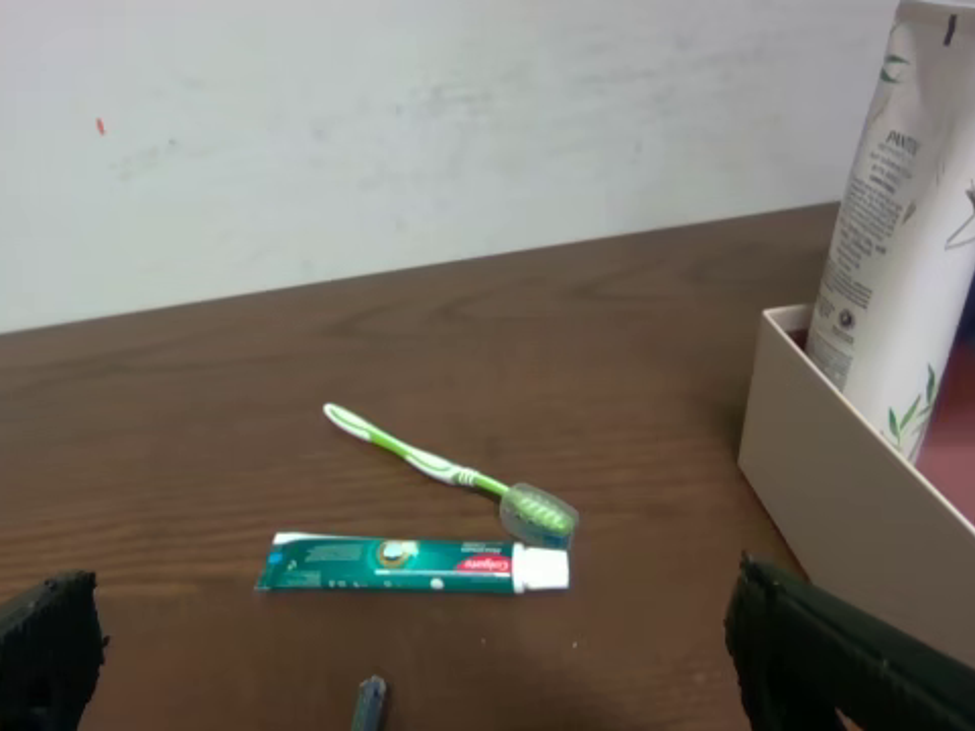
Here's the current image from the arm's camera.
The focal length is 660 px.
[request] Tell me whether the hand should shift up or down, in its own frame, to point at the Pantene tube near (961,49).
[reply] up
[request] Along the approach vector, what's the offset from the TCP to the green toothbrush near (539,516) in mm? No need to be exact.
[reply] 174mm
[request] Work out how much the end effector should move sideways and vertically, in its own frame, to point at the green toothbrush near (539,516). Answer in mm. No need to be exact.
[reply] 64mm right; 125mm down
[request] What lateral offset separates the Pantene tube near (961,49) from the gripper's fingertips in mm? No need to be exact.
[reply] 171mm right
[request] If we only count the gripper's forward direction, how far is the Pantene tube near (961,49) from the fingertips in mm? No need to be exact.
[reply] 151mm
